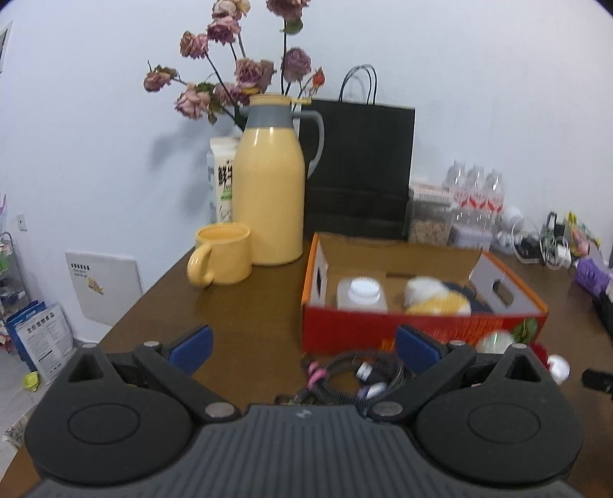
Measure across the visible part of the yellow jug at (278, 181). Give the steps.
True size ≈ 13.4 cm
Opposite edges: (232, 172), (304, 186)
Size in the image = √((304 - 232)² + (186 - 172)²) = 73 px
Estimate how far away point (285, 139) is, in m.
0.47
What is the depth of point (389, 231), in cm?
63.7
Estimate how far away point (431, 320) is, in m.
0.28
